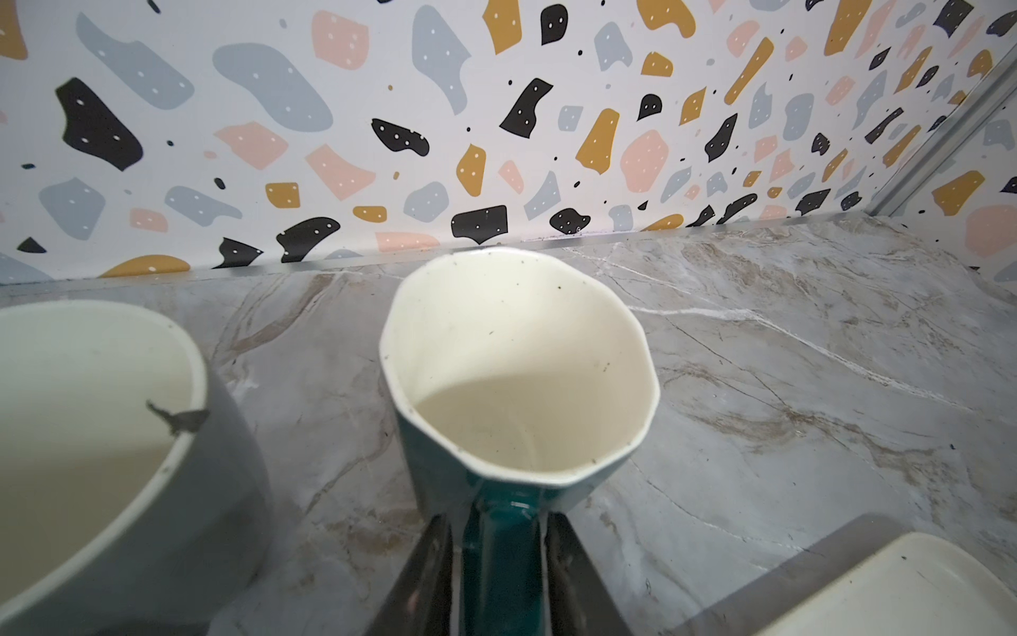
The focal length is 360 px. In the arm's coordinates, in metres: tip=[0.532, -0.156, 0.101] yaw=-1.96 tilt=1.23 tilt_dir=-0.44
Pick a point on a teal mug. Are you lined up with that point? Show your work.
Teal mug: pixel (506, 299)
Spot straight below the gripper: (499, 542)
Gap right in the image ≈ 0.002 m
Gap up in the image ≈ 0.081 m
Image right, in the arm's axes = (cos(yaw), sin(yaw)) = (cos(-1.96), sin(-1.96)) = (-0.379, -0.925)
Image up, in the arm's axes = (-sin(yaw), cos(yaw)) = (0.925, -0.379)
Move = gap right × image right + gap up × image up = 0.002 × (-0.379, -0.925) + 0.081 × (0.925, -0.379) = (0.074, -0.033) m
Target = tip + move = (0.532, -0.156) + (0.074, -0.033) = (0.606, -0.189) m
Distance to move = √(0.074² + (-0.033)²) = 0.081 m
Lined up (within 0.02 m)? 0.081 ≥ 0.02, so no
